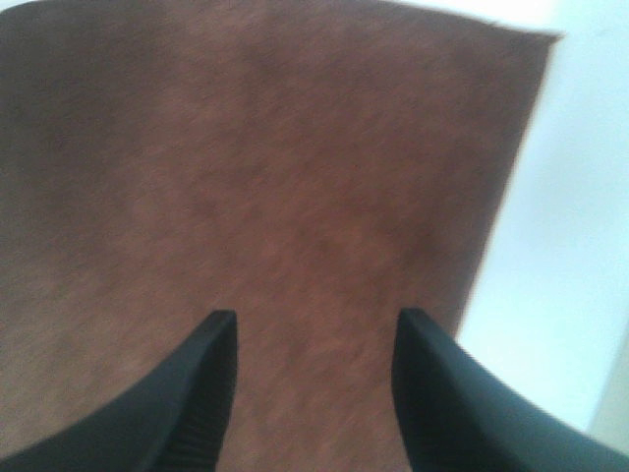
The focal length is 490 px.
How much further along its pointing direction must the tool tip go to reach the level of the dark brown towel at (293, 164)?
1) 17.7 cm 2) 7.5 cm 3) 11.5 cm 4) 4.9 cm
1) 17.7 cm
